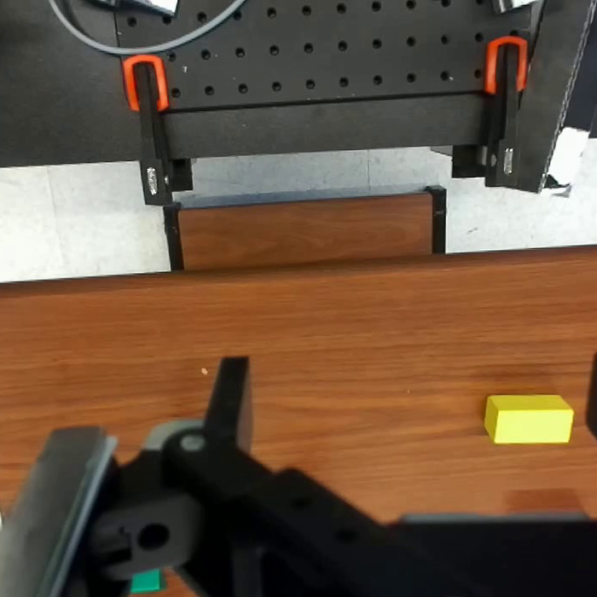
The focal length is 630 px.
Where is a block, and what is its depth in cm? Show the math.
Position in the image: (527, 419)
Endpoints: (484, 419), (572, 419)
Size in pixels = 572 − 484 = 88 px
Real size ≈ 6.8 cm
Distance = focal length × real size / size in pixels = 630 × 6.8 / 88 = 48.7 cm
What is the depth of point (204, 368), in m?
0.507
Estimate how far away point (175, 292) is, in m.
0.486
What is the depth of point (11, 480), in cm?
53.6
